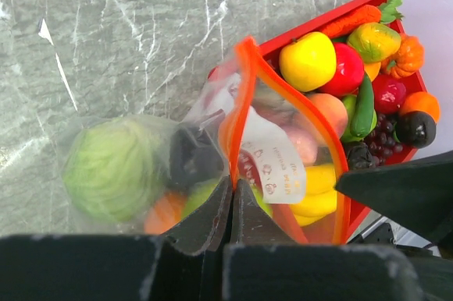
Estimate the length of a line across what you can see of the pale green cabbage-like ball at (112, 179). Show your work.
Real size ≈ 8.8 cm
Opposite edges: (107, 122), (117, 220)
Apparent size = √((117 − 107)² + (220 − 122)²) = 99 px
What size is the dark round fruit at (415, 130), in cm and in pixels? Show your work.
Real size ≈ 6.2 cm
Opposite edges: (415, 111), (415, 147)
Apparent size = 147 − 111 = 36 px
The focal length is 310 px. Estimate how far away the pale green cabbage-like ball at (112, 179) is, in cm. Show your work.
Depth = focal length × real size / apparent size = 310 × 8.8 / 99 = 27.6 cm
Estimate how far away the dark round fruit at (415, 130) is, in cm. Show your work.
Depth = focal length × real size / apparent size = 310 × 6.2 / 36 = 53.4 cm
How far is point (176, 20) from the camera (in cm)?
40.2
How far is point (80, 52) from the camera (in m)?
0.334
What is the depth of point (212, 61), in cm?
42.6
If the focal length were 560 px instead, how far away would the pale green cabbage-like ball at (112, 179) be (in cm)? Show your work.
Depth = focal length × real size / apparent size = 560 × 8.8 / 99 = 49.8 cm
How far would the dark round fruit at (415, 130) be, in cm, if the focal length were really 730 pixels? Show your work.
Depth = focal length × real size / apparent size = 730 × 6.2 / 36 = 125.7 cm
